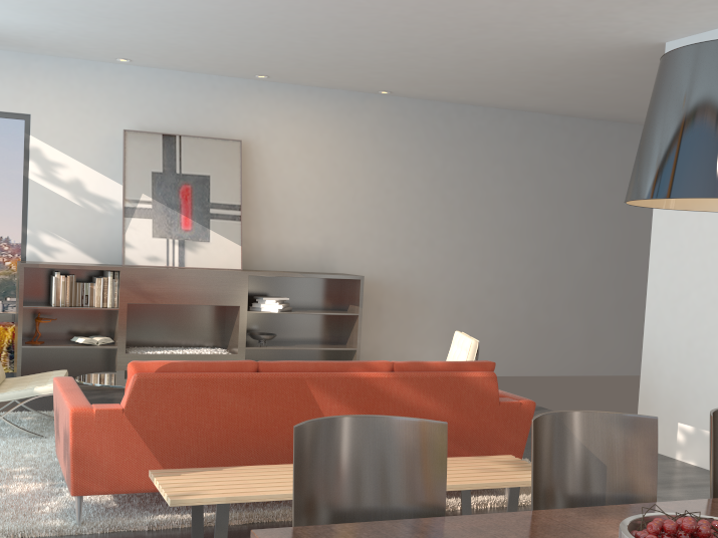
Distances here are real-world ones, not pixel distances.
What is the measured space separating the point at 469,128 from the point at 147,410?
274 inches

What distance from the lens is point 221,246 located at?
8945mm

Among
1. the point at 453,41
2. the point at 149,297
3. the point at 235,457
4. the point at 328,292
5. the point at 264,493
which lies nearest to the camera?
the point at 264,493

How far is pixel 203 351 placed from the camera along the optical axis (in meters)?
8.57

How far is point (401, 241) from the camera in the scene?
1012 cm

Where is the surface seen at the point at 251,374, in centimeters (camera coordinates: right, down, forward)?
(-54, 53, 442)

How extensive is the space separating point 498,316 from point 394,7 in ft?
16.9

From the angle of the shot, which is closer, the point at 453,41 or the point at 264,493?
the point at 264,493

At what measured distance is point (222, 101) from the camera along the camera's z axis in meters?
9.23

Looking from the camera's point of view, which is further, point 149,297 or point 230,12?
point 149,297

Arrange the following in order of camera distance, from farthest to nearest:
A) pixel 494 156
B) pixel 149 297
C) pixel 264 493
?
pixel 494 156 > pixel 149 297 > pixel 264 493

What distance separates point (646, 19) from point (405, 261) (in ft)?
14.2

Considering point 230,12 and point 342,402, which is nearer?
point 342,402

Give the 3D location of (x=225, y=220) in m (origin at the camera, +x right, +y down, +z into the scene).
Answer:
(-1.36, -0.49, 9.00)

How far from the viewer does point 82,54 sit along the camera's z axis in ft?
27.6

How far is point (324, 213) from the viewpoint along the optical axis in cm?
973

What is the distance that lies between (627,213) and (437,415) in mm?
7249

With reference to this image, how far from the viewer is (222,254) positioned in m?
8.94

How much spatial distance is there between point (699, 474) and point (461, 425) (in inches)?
91.0

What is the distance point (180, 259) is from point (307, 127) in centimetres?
206

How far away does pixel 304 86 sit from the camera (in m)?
9.58

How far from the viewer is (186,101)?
9.07m

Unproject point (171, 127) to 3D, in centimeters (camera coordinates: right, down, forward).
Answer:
(-191, -143, 903)
